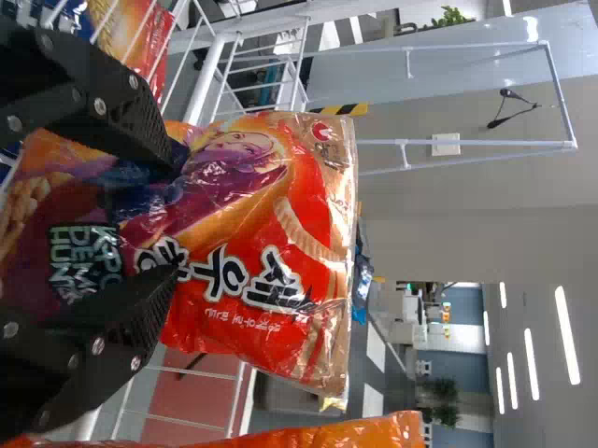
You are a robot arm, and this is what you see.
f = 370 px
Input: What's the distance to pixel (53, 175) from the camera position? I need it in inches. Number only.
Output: 6.8
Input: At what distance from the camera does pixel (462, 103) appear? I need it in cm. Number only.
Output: 172.2
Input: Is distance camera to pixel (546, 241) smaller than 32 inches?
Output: No.
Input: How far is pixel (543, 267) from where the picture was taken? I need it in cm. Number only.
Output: 175.1
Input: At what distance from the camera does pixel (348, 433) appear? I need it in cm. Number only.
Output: 16.2
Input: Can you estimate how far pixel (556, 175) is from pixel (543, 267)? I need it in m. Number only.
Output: 0.578
